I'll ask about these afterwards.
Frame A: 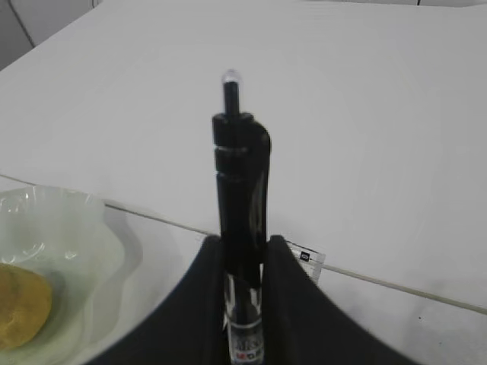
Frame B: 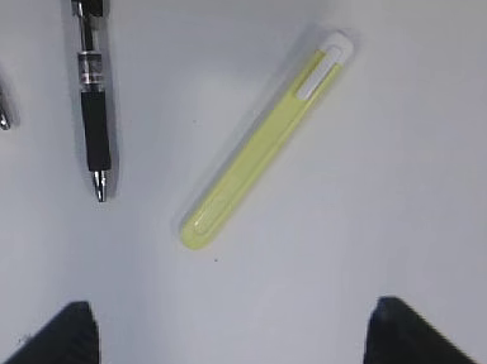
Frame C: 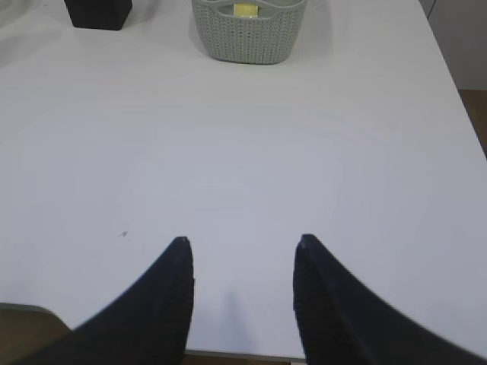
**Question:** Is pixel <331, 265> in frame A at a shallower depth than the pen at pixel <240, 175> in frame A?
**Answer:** No

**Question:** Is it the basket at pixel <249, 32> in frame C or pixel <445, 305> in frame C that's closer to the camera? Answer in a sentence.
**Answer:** For the basket at pixel <249, 32> in frame C versus pixel <445, 305> in frame C, closer to the camera is pixel <445, 305> in frame C.

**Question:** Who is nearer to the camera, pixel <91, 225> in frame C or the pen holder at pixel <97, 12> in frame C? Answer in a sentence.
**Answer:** Of the two, pixel <91, 225> in frame C and the pen holder at pixel <97, 12> in frame C, the one nearest the camera is pixel <91, 225> in frame C.

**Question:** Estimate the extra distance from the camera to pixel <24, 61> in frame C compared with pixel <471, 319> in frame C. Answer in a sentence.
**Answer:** How much farther pixel <24, 61> in frame C is than pixel <471, 319> in frame C from the camera: 19.7 cm.

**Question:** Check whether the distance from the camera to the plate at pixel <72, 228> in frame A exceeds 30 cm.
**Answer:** Yes

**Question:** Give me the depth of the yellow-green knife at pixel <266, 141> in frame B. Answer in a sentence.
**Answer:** By my estimate, the yellow-green knife at pixel <266, 141> in frame B is 30.5 cm from the camera.

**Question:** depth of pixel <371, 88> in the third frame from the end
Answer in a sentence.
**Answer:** Pixel <371, 88> in the third frame from the end sits 52.4 cm from the camera.

